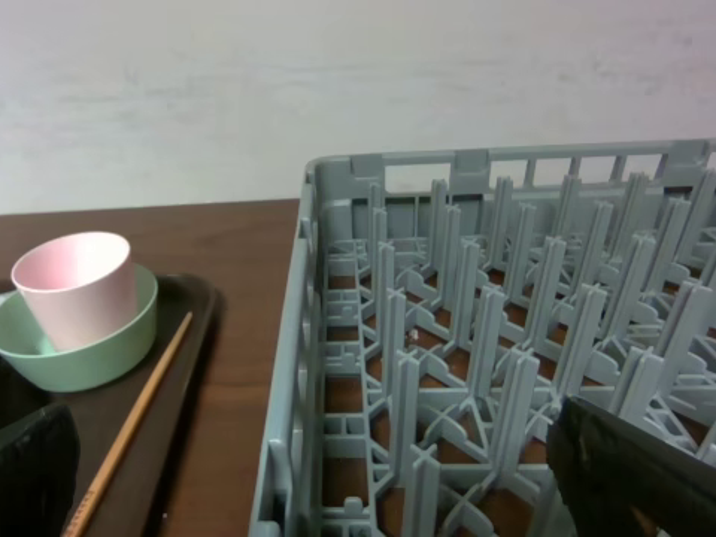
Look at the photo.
**i need the depth for pixel 24,163
Round it.**
0.57 m

**Say the depth of pixel 376,36. Round it.**
0.53 m

**does the camera sit more than 0.08 m from pixel 273,485**
Yes

**Give me the range from the camera to pixel 123,454. Round it.**
0.27 m

**Guess how far pixel 510,46 is from the lens. Round it.**
0.54 m

**Find which of pixel 327,82 and pixel 246,343 lies farther from the camera.**
Pixel 327,82

